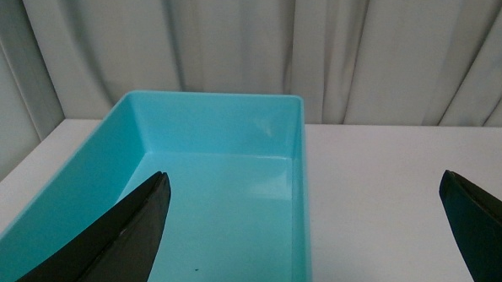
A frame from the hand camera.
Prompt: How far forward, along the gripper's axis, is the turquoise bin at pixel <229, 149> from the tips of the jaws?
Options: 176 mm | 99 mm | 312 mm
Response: 312 mm

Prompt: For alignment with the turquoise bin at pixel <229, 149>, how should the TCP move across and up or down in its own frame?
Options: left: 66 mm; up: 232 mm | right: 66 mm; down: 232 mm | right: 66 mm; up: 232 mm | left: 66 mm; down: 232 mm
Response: left: 66 mm; down: 232 mm

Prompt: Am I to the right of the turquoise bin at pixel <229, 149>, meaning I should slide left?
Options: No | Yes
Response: Yes

